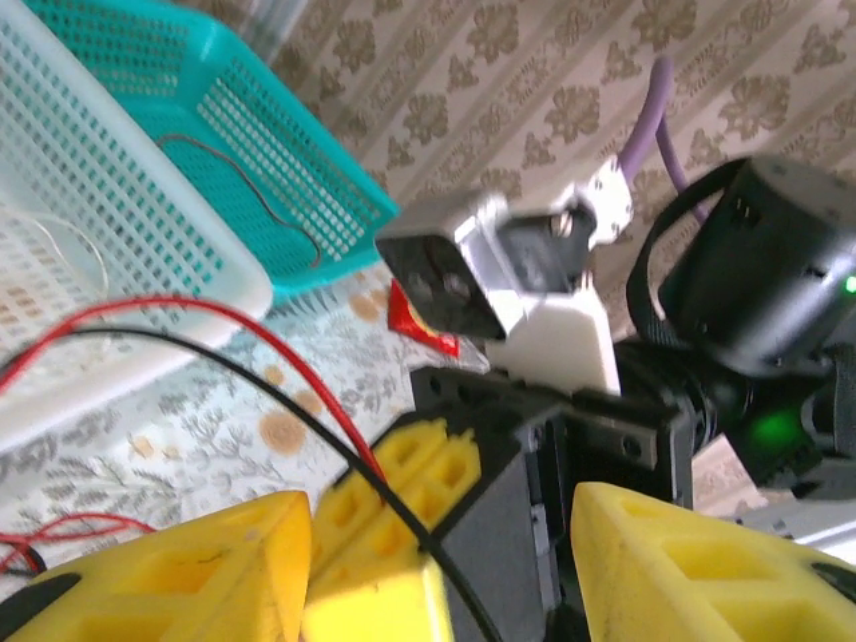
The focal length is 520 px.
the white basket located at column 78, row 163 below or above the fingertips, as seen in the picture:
above
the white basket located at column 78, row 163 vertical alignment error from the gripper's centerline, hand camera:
1.2 cm up
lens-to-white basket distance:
36.9 cm
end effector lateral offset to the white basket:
25.7 cm to the left
